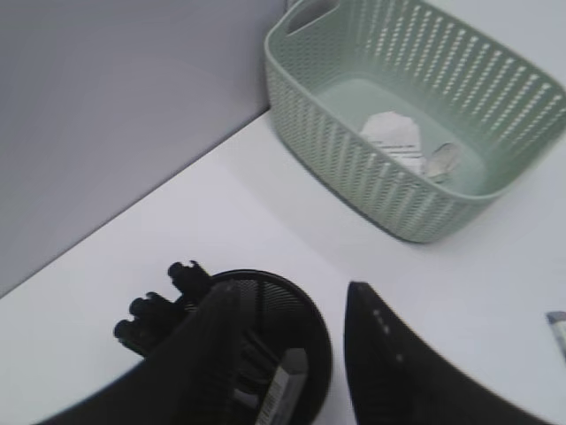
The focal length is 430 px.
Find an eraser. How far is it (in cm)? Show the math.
Pixel: (283, 390)
Edge pixels: (271, 383), (300, 395)
Size in pixels = √((300 − 271)² + (395 − 383)²) = 31 px
Real size ≈ 1.4 cm
Distance = focal length × real size / size in pixels = 430 × 1.4 / 31 = 19.4 cm
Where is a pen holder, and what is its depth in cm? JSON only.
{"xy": [305, 310], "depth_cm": 20.8}
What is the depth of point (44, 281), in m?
0.308
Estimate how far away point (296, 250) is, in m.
0.332
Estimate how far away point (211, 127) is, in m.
0.370
